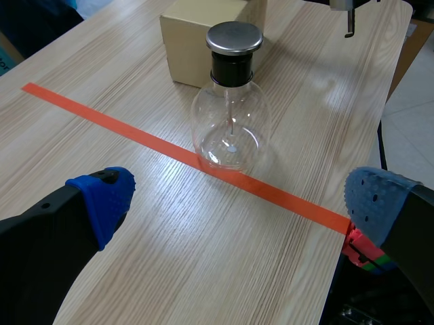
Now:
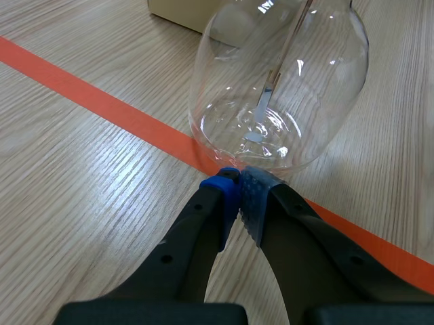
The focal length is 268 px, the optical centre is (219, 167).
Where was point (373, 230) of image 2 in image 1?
[296, 194]
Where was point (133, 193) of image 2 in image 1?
[169, 185]
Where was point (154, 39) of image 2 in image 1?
[176, 97]
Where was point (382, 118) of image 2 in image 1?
[318, 127]
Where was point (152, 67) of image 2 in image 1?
[175, 115]
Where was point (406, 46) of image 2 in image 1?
[351, 67]
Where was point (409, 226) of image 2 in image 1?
[320, 191]
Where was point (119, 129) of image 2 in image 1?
[160, 154]
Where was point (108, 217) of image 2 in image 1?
[158, 196]
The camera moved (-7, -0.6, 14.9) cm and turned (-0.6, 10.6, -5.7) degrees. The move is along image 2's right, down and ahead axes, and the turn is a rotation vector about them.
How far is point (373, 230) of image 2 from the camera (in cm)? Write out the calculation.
Match in image 1: (296, 194)
Lens distortion: small
Without the rotation = (296, 194) rotated by (0.6, -10.6, 5.7) degrees = (242, 195)
Parallax in x = 242 − 373 = -131 px
Pixels from centre = 242 − 219 = 23 px
Depth = (focal length × move right − pixels from centre × move ahead) ÷ parallax = (268 × (-7) − 23 × 14.9) ÷ (-131) = (-1876 − 342.7) ÷ (-131) = -2218.7 ÷ (-131) = 16.9 cm
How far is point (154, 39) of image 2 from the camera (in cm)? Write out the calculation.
Match in image 1: (176, 97)
Lens distortion: small
Without the rotation = (176, 97) rotated by (0.6, -10.6, 5.7) degrees = (131, 84)
Parallax in y = 84 − 39 = 45 px
Pixels from centre = 84 − 167 = -83 px
Depth = (focal length × move down − pixels from centre × move ahead) ÷ parallax = (268 × (-0.6) − (-83) × 14.9) ÷ 45 = (-160.8 − (-1236.7)) ÷ 45 = 1075.9 ÷ 45 = 23.9 cm
